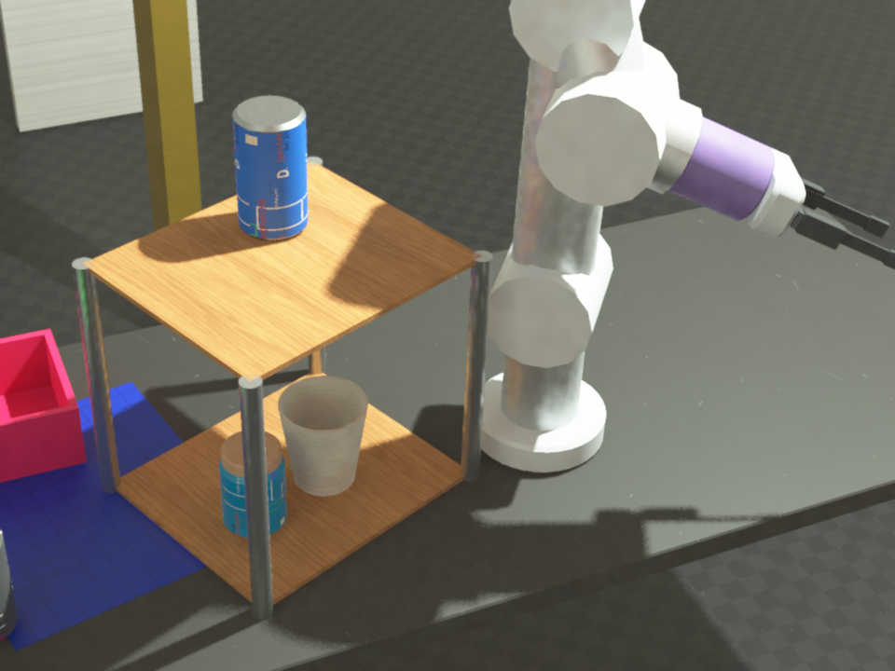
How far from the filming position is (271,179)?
1391mm

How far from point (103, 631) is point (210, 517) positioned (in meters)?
0.168

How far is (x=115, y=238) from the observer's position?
3.410 metres

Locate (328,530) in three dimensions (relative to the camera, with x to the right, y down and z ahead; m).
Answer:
(-0.117, 0.192, 1.506)

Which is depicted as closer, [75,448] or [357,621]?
[357,621]

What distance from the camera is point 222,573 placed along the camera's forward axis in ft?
4.768

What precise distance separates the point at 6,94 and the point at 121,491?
8.683 ft

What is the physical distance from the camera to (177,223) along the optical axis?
4.773 feet

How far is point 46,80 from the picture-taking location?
372.9 cm

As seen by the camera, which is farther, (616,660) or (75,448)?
(616,660)

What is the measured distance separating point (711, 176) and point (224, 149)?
8.365 ft

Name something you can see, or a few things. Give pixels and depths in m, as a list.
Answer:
- can (270, 168): 1.384 m

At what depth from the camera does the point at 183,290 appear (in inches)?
53.74

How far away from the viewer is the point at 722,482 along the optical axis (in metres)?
1.593

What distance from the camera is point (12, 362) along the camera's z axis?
164.4 cm

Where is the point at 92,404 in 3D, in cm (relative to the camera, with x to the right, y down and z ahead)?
(-34.4, 6.7, 148.2)

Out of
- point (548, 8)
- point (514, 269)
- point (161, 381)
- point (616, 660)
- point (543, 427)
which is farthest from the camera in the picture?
point (616, 660)

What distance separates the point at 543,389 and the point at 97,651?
508mm
